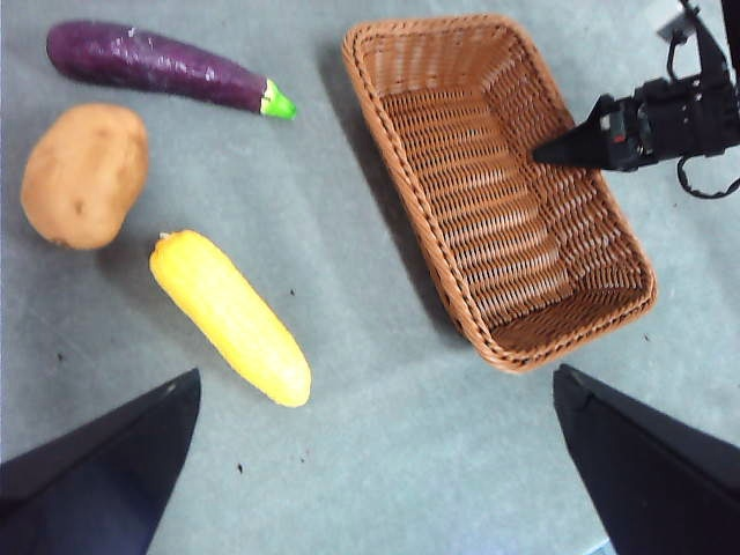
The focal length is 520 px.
[request] To centre the potato in a zoomed-in view, which direction should the view window pan, right or left?
[reply] left
[request] To slide the eggplant toward the centre of the photo, which side of it should you push on, right or left?
[reply] left
[request] If you slide a sheet of paper down over the printed photo from its top edge, which of the potato or the eggplant gets hidden first?
[reply] the eggplant
[request] Suppose the picture is shown in a mirror. Does the eggplant then appear on the left?
[reply] no
[request] Mirror this picture across its horizontal midline: is the potato now right or left of centre?
[reply] left
[request] If a level laser beam moves downward across the image from its top, which of the potato or the eggplant does it cross first?
[reply] the eggplant
